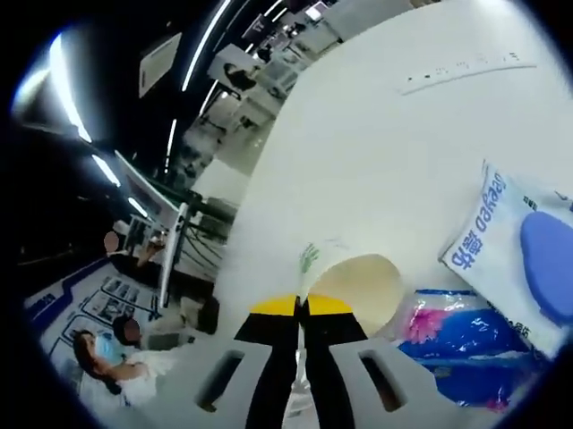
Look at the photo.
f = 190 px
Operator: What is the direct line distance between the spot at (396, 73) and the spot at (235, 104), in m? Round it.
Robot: 4.39
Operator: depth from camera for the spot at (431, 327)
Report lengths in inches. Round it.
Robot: 4
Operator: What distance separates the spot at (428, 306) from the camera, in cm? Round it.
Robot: 11
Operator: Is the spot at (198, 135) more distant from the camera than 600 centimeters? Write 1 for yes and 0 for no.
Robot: 0
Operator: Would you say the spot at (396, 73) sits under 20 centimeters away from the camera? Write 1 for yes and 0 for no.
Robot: 0
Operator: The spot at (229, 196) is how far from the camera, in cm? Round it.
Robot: 185
